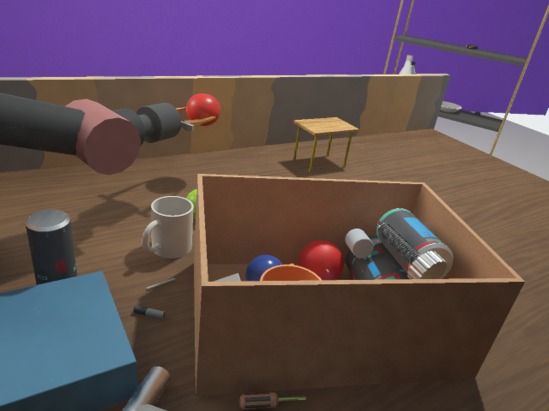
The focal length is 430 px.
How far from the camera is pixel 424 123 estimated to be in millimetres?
1583

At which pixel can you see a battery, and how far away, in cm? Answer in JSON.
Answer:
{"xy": [148, 312], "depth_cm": 61.7}

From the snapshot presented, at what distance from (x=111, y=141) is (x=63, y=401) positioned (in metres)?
0.38

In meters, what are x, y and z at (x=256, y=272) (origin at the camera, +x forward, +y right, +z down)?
(0.655, -0.028, 0.102)

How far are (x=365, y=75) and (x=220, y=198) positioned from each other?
0.85 m

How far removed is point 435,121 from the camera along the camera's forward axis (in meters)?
1.61

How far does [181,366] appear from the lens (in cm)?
55.5

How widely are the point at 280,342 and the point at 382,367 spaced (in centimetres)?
15.0

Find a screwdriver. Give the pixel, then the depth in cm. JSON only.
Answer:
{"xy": [263, 400], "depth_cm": 50.8}

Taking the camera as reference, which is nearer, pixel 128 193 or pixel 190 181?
pixel 128 193

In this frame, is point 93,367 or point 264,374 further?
point 264,374

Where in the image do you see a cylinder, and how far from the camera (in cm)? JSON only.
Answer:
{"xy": [358, 243], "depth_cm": 66.8}

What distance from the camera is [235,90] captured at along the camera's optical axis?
44.26 inches

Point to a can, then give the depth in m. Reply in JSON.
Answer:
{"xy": [51, 246], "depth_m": 0.564}

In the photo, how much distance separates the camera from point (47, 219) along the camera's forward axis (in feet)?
1.86

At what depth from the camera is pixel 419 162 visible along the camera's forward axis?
1296 millimetres

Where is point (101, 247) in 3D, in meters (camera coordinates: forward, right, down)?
(0.748, -0.298, 0.072)

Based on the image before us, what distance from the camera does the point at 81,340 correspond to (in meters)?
0.50

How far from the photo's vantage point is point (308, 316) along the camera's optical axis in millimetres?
484

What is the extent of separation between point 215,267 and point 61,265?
0.24 m

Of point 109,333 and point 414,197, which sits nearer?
point 109,333
